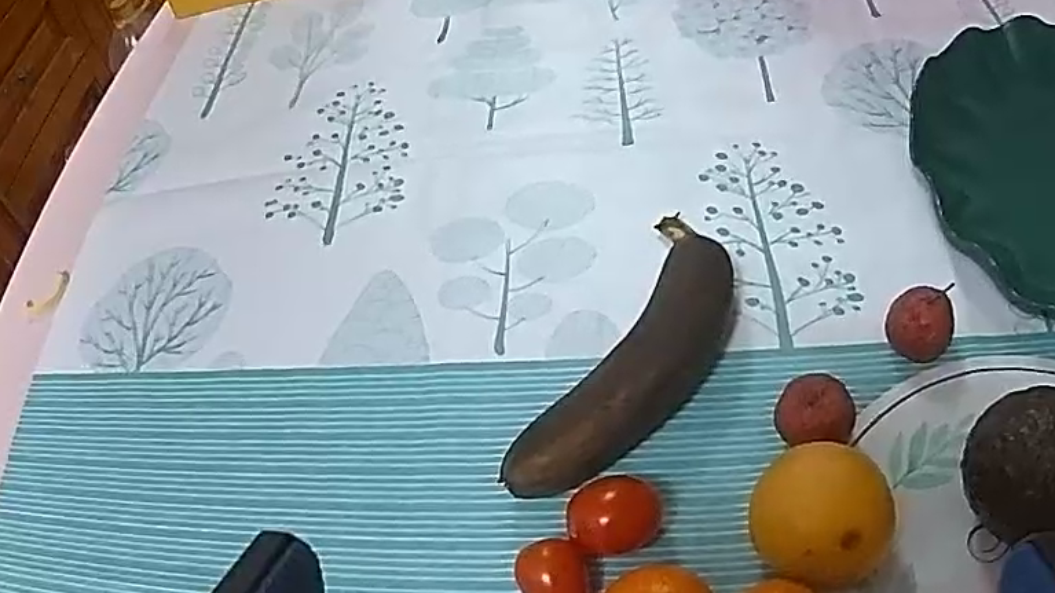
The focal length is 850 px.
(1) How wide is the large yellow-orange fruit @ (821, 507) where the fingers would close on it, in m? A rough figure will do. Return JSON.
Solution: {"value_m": 0.05}
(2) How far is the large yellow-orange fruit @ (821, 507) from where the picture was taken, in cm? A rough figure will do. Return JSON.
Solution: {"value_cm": 28}
